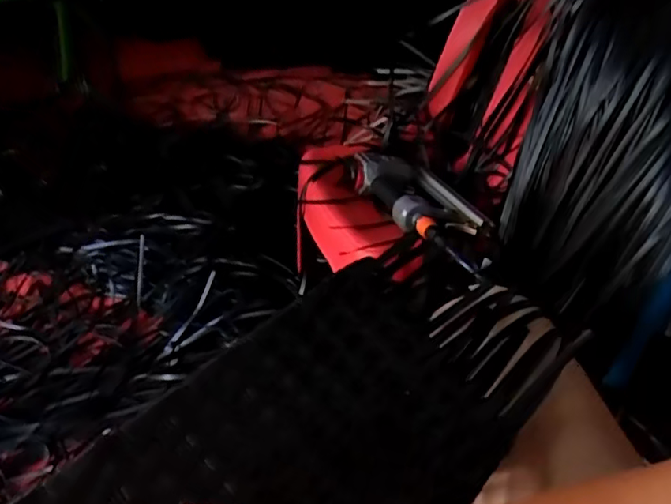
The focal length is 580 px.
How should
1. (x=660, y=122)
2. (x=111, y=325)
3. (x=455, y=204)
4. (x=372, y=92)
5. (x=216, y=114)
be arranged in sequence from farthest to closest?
(x=216, y=114), (x=372, y=92), (x=111, y=325), (x=455, y=204), (x=660, y=122)

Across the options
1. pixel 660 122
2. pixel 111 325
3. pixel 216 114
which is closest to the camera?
pixel 660 122

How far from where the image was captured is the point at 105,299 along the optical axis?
1.183m

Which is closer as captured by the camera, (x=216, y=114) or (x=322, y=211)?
(x=322, y=211)

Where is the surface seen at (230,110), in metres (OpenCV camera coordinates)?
(-0.348, -0.468, 1.929)

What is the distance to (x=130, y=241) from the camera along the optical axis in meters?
1.275

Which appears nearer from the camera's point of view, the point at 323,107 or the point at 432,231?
the point at 432,231

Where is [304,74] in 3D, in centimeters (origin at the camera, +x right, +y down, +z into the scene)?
(-11.6, -66.1, 217.9)

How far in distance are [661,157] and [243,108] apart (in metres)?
1.462

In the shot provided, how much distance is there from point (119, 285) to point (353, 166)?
0.570m

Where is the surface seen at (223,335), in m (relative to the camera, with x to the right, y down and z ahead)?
(-0.207, 0.153, 1.073)

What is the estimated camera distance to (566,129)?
769mm

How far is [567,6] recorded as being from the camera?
0.782m

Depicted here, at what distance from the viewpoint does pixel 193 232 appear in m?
1.353

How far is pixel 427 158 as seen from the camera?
3.630 ft

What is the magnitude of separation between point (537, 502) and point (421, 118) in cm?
95.3

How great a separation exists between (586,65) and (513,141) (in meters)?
0.257

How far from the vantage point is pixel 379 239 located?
2.888 ft

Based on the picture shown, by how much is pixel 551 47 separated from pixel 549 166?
166mm

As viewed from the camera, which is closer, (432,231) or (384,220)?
(432,231)

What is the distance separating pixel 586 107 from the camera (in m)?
0.745

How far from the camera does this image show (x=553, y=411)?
0.496 meters

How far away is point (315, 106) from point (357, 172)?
3.542 ft
